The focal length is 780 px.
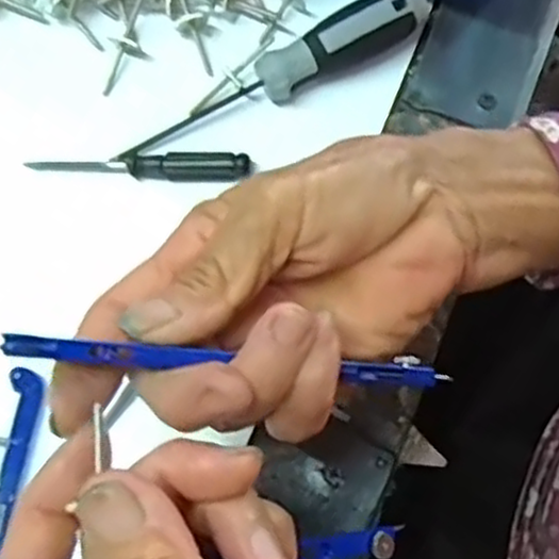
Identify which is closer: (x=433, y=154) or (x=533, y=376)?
(x=433, y=154)

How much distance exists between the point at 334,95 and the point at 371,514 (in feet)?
0.56

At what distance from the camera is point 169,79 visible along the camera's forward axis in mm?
342

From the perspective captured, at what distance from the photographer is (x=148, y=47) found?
343mm

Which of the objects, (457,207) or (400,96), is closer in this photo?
(457,207)

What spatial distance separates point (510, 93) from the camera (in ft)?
1.09

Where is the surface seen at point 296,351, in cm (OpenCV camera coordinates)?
(0.4, 1.9, 20.1)

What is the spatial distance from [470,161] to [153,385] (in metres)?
0.12

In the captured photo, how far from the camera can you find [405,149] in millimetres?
229

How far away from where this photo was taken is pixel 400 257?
0.23 metres

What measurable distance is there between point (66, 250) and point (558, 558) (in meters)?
0.24

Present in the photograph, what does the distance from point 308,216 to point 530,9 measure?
192 millimetres

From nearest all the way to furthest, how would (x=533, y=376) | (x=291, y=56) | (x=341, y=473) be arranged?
(x=341, y=473)
(x=291, y=56)
(x=533, y=376)

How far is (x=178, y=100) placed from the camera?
13.42 inches

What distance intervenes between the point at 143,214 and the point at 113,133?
0.04 meters

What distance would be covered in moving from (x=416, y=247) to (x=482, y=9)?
16.6 cm

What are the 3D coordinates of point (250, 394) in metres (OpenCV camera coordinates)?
(-0.007, 0.029, 0.197)

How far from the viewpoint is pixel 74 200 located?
1.138 ft

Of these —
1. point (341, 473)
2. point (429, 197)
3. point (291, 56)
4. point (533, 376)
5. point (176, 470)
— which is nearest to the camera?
point (176, 470)

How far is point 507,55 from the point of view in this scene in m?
0.34

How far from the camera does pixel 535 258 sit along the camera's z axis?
0.25 meters

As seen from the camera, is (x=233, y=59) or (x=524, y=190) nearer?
(x=524, y=190)

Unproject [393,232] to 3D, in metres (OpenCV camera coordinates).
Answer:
(0.033, -0.013, 0.221)
